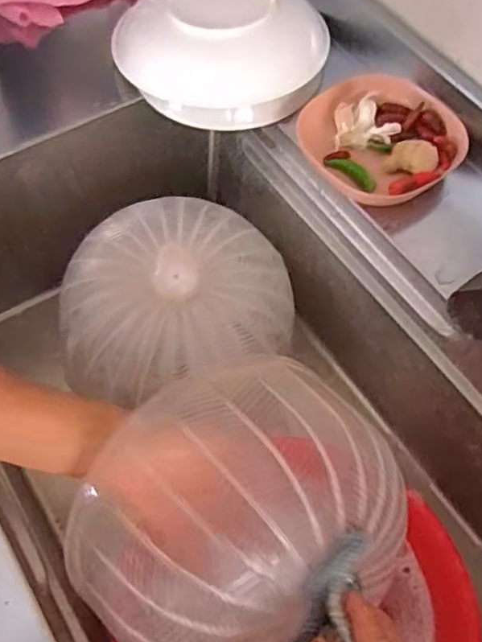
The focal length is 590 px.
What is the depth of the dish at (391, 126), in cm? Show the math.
Edge pixels: (332, 85), (430, 188)
Actual size: about 12.1 cm
Size in pixels = sqrt((430 - 332)^2 + (188 - 85)^2) = 142 px
Depth = focal length * actual size / size in pixels = 590 * 12.1 / 142 = 50.3 cm
